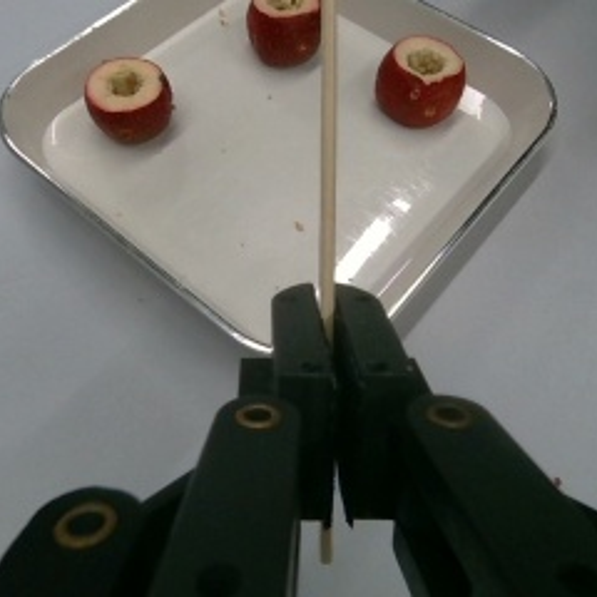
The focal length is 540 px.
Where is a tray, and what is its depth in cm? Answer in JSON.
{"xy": [202, 197], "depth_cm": 18.1}
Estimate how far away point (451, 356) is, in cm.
15.8
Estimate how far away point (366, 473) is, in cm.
7.6
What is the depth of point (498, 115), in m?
0.20
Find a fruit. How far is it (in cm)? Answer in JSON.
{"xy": [419, 85], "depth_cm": 18.0}
